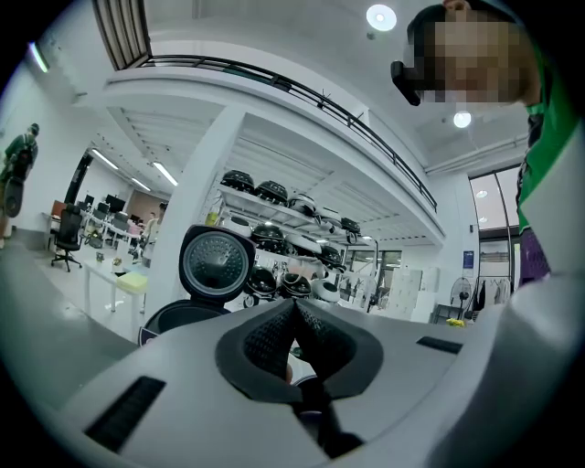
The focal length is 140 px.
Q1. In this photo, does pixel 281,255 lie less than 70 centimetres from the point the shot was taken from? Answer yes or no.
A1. no

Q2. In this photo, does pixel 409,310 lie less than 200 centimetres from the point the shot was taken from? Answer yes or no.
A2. no

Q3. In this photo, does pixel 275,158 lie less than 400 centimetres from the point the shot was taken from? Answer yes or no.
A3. yes

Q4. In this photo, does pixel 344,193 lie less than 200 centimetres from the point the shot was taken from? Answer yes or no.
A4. no

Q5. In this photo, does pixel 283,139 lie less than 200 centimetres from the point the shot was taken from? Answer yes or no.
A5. yes

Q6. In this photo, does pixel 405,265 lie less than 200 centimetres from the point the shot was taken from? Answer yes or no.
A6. no

